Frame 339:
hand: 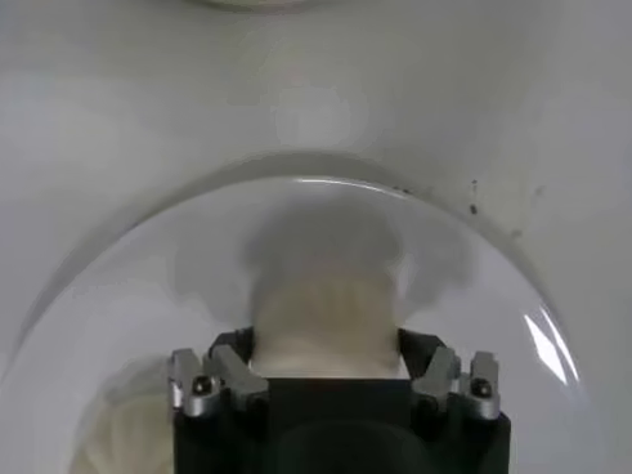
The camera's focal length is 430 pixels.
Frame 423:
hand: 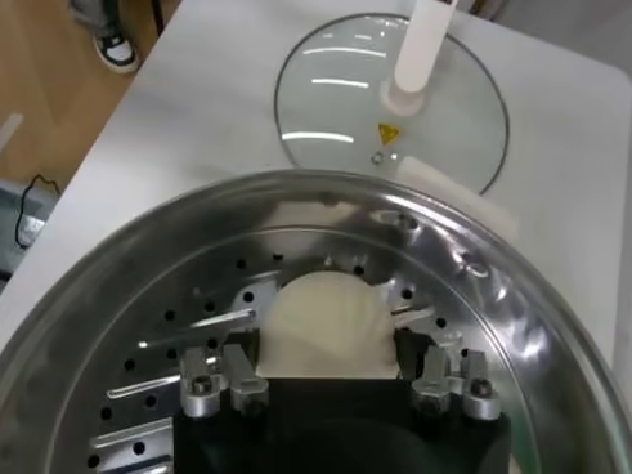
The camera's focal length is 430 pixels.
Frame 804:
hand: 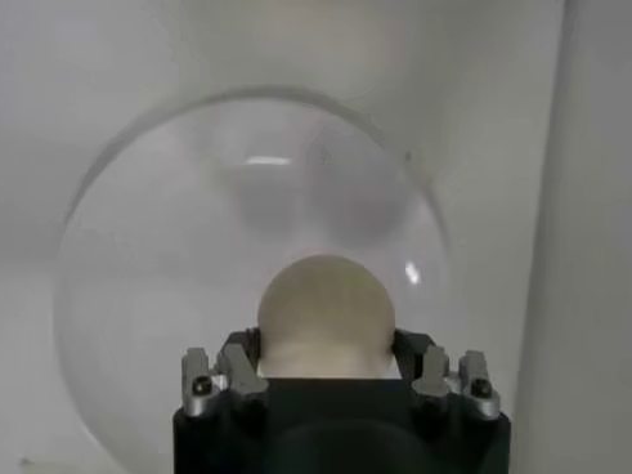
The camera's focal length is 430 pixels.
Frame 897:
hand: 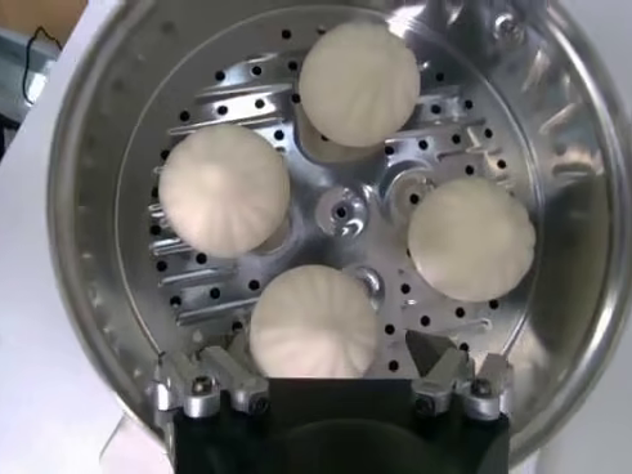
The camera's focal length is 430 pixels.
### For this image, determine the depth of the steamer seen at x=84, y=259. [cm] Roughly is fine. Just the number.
20

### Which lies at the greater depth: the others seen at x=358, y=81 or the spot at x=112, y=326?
others seen at x=358, y=81

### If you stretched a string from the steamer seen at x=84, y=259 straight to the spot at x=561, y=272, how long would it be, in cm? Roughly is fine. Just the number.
26

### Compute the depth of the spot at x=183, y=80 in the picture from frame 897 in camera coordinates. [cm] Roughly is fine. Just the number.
27

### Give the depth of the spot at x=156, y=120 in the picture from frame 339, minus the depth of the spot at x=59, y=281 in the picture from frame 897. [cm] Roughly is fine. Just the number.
6

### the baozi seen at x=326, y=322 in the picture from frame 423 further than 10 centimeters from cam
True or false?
True

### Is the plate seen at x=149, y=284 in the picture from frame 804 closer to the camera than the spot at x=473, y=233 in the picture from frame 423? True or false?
False

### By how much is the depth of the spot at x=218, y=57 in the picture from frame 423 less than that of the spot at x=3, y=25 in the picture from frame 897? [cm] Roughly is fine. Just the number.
62

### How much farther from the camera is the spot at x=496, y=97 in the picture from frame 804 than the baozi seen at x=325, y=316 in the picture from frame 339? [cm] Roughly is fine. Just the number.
14

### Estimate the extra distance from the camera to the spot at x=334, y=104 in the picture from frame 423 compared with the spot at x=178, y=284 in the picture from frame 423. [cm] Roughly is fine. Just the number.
25

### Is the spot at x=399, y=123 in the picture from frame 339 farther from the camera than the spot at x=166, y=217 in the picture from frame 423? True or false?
True

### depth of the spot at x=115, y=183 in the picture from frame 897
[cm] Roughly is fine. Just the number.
25

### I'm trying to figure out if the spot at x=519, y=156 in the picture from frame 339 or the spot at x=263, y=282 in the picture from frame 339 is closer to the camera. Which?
spot at x=263, y=282 in the picture from frame 339

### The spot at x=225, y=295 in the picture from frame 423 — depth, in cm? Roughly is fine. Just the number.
26

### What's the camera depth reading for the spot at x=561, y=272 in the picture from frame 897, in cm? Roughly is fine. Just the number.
25

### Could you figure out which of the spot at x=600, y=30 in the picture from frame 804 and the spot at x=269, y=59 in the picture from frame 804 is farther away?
spot at x=600, y=30 in the picture from frame 804

